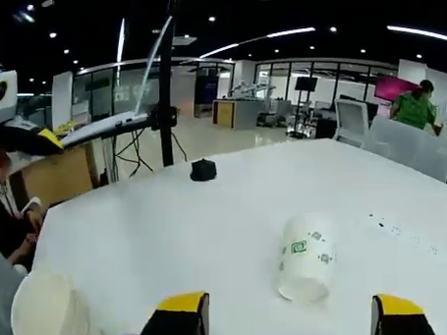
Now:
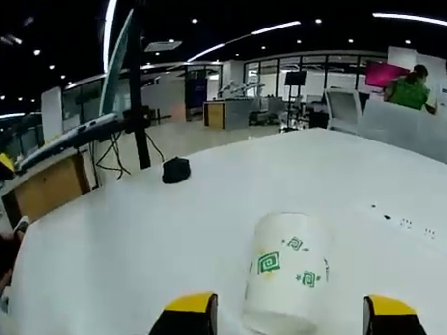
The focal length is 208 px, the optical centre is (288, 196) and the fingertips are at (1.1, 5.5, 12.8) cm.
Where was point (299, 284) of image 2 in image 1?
[319, 261]
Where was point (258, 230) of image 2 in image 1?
[289, 225]
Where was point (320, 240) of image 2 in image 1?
[333, 235]
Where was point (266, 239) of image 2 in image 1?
[297, 231]
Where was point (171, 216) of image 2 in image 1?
[204, 211]
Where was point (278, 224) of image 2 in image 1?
[305, 221]
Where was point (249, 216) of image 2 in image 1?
[271, 217]
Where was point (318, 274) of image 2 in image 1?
[331, 256]
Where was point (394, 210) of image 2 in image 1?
[389, 219]
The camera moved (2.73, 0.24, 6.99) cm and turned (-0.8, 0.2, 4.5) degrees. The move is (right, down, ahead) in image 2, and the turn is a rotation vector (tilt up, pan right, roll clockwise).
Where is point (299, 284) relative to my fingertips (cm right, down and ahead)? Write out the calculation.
In image 1: (319, 261)
Lens distortion: too large to triangulate
Estimated depth: about 12.2 cm
Right of the camera: about 0.7 cm
Down from the camera: about 5.6 cm
From the fingertips = (right, down, depth) - fingertips = (0.7, 5.6, 12.2) - (1.1, 5.5, 12.8) = (-0.4, 0.1, -0.6) cm
Between the fingers? yes
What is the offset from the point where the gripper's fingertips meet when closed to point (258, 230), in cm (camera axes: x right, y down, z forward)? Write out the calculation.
In image 1: (289, 225)
Lens distortion: small
Without the rotation = (289, 225) rotated by (0.8, -0.2, -4.5) degrees = (290, 222)
Disparity in x = 290 - 258 = 32 px
Pixels from centre = 290 - 288 = 2 px
Depth = (focal length * move right - pixels from centre * move ahead) / disparity = (208 * 2.73 - 2 * 6.99) / 32 = (567.84 - 13.98) / 32 = 553.86 / 32 = 17.3 cm
Right of the camera = (x - centre x) * depth / focal length = (258 - 288) * 17.3 / 208 = -2.5 cm
Down from the camera = (y - centre y) * depth / focal length = (230 - 196) * 17.3 / 208 = 2.8 cm
From the fingertips = (right, down, depth) - fingertips = (-2.5, 2.8, 17.3) - (1.1, 5.5, 12.8) = (-3.6, -2.7, 4.5) cm
Between the fingers? no
